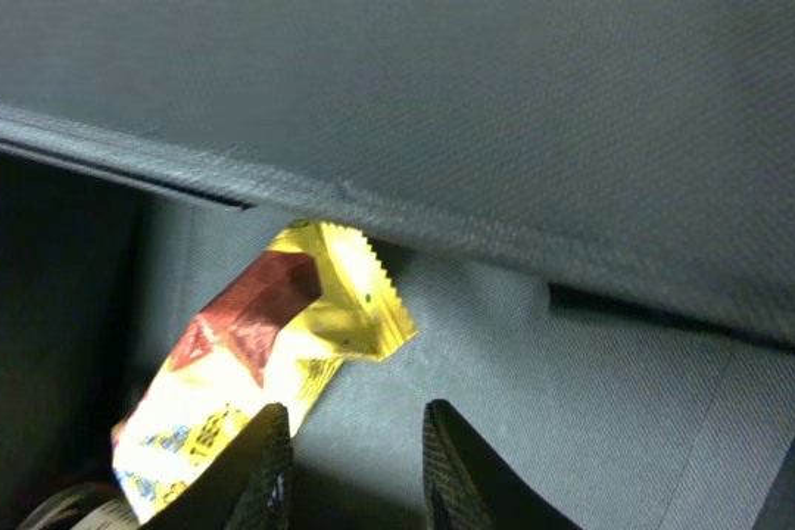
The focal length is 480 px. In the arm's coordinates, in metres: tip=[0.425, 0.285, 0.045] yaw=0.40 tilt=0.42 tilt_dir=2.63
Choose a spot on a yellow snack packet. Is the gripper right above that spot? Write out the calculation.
Yellow snack packet: pixel (306, 314)
Where the gripper would land: (396, 363)
Error right in the picture ≈ -0.015 m
Error up in the picture ≈ 0.021 m
Picture right, in the arm's axes = (cos(yaw), sin(yaw)) = (cos(0.40), sin(0.40)) = (0.921, 0.389)
Picture up, in the arm's axes = (-sin(yaw), cos(yaw)) = (-0.389, 0.921)
Move = error right * picture right + error up * picture up = -0.015 * (0.921, 0.389) + 0.021 * (-0.389, 0.921) = (-0.022, 0.014) m
New position = tip + move = (0.425, 0.285) + (-0.022, 0.014) = (0.403, 0.299) m
Length of the move = sqrt((-0.022)^2 + 0.014^2) = 0.026 m
Lined up (within 0.02 m)? 0.026 >= 0.02, so no
